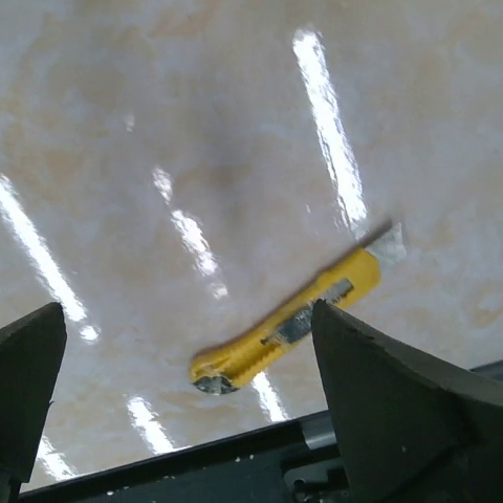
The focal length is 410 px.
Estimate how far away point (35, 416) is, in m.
0.12
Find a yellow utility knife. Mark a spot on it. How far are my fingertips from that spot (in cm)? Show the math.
Where the fingertips would meet: pixel (189, 310), depth ≈ 14.9 cm
Yellow utility knife: pixel (222, 369), depth ≈ 24.6 cm
Forward = object depth − fingertip depth = 24.6 − 14.9 = 9.7 cm
Right of the fingertips ≈ 1.7 cm
Down from the fingertips ≈ 4.9 cm
Distance = √(forward² + right² + down²) = √(9.7² + 1.7² + 4.9²) = 11.0 cm
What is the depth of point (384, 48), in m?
0.18
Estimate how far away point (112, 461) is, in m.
0.29
